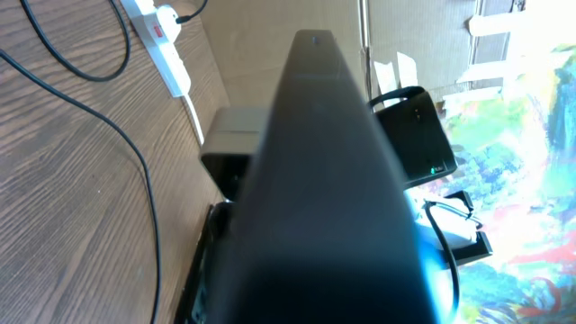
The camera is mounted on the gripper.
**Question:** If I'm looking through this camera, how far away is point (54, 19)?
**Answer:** 31.5 cm

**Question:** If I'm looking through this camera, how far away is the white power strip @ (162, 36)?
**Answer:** 47.0 cm

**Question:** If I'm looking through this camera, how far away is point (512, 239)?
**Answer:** 137.9 cm

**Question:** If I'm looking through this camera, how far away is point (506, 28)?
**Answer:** 83.1 cm

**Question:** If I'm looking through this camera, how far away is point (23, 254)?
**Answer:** 24.1 cm

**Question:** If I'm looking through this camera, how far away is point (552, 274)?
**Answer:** 155.4 cm

